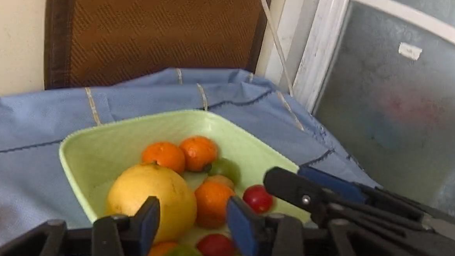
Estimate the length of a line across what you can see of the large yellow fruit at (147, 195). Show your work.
Physical size: about 6.2 cm
Opposite edges: (118, 177), (192, 225)
Size in pixels = sqrt((192 - 118)^2 + (225 - 177)^2) = 88 px
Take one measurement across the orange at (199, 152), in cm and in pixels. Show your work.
Physical size: about 3.4 cm
Opposite edges: (195, 136), (205, 169)
Size in pixels = sqrt((205 - 195)^2 + (169 - 136)^2) = 34 px
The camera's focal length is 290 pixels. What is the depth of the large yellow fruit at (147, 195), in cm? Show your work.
Distance from the camera = focal length * physical size / size in pixels = 290 * 6.2 / 88 = 20.4 cm
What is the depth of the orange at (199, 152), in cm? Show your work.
Distance from the camera = focal length * physical size / size in pixels = 290 * 3.4 / 34 = 29.0 cm
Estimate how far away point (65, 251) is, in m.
0.080
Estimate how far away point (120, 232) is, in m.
0.099
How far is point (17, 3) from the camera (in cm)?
28.5
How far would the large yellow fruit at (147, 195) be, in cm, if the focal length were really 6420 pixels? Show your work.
Distance from the camera = focal length * physical size / size in pixels = 6420 * 6.2 / 88 = 452.3 cm
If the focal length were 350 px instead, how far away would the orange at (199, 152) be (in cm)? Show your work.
Distance from the camera = focal length * physical size / size in pixels = 350 * 3.4 / 34 = 35.0 cm
